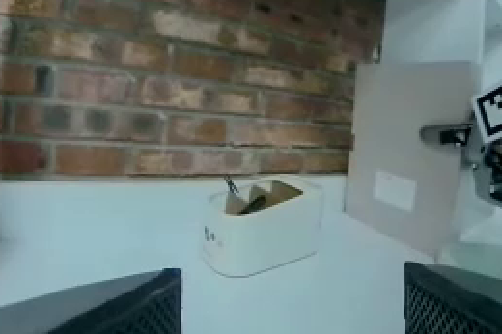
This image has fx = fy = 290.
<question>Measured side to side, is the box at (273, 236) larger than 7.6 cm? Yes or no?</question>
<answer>yes</answer>
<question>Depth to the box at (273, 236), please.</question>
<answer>approximately 36.3 cm</answer>
